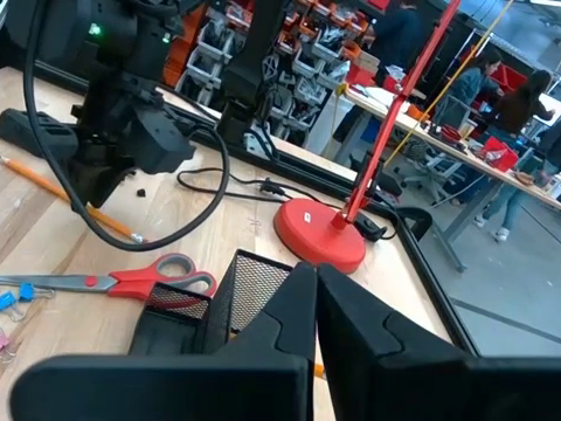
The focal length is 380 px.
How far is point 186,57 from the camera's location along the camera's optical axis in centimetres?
218.1

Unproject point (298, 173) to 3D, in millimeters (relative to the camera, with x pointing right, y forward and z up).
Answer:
(33, 705, 68)

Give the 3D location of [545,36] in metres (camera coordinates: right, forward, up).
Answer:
(3.144, 4.466, 2.061)

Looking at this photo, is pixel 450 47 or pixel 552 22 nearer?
pixel 450 47

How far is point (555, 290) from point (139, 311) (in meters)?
4.040

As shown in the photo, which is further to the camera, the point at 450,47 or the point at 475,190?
the point at 450,47

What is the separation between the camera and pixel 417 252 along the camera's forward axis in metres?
0.682

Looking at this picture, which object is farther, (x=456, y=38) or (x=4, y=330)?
(x=456, y=38)

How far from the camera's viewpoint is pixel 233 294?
0.903 feet

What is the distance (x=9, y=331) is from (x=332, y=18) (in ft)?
6.743

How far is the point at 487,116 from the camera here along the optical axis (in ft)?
9.931

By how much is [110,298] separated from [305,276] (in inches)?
11.73

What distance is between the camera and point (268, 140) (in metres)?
0.720

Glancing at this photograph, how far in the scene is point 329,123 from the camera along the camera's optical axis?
2.364 metres

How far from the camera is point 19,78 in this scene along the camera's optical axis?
1.818 ft

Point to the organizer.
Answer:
(217,309)

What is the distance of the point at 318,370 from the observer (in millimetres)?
380

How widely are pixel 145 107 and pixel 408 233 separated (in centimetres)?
54.7
